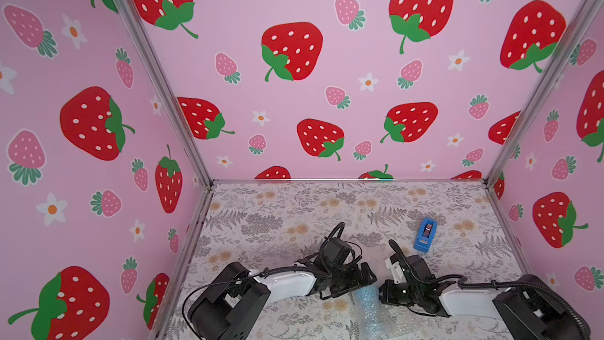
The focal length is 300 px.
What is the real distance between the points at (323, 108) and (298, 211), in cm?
38.9
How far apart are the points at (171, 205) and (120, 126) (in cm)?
31.3
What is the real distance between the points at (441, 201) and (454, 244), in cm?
20.5
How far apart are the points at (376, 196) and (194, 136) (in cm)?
72.9
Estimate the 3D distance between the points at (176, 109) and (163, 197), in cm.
29.7
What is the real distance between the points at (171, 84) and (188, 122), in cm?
14.0
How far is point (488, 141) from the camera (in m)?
1.13
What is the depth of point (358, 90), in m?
0.98
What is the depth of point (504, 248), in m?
1.03
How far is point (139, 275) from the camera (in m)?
0.83
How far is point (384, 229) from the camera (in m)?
1.09
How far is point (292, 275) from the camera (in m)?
0.61
